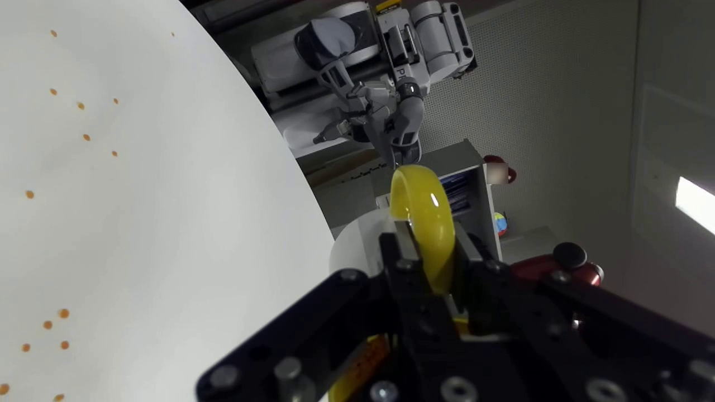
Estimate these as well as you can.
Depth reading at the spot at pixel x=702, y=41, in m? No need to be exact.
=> 2.1
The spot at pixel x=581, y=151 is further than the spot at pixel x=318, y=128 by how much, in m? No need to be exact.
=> 1.0
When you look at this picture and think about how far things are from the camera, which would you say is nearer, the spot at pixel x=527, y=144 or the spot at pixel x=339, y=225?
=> spot at pixel x=339, y=225
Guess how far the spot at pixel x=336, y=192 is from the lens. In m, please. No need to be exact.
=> 2.7
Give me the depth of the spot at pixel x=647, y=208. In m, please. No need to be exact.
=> 2.7
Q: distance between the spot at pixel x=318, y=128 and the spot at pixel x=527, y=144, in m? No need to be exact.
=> 1.7
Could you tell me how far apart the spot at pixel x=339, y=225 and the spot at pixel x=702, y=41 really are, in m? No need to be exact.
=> 2.3
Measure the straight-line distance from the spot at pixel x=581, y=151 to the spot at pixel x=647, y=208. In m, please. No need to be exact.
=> 0.6
